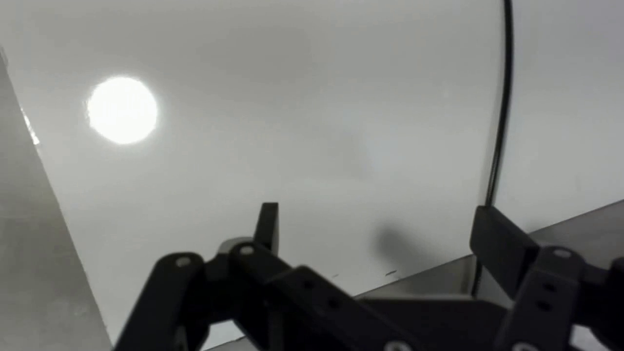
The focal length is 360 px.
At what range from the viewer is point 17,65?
26.1cm

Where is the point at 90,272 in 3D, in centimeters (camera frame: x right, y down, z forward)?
(-16.0, 6.9, 25.8)

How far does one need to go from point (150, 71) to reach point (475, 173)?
23.1 cm

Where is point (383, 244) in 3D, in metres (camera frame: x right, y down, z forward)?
(0.047, 0.045, 0.238)

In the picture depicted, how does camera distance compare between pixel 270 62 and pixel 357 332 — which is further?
pixel 270 62

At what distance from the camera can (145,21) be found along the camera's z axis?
252 millimetres

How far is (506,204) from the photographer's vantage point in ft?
0.754

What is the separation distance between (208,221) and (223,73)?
4.06 inches

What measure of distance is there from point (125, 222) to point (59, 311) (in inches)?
3.28

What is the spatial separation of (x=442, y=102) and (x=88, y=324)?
29.3 cm

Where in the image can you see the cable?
(505, 99)

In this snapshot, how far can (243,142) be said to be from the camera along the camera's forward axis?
0.246 metres

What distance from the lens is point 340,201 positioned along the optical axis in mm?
240

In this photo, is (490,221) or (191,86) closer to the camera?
(490,221)

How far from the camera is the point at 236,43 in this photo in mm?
246

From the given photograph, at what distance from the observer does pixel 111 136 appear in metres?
0.255

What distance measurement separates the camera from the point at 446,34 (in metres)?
0.234
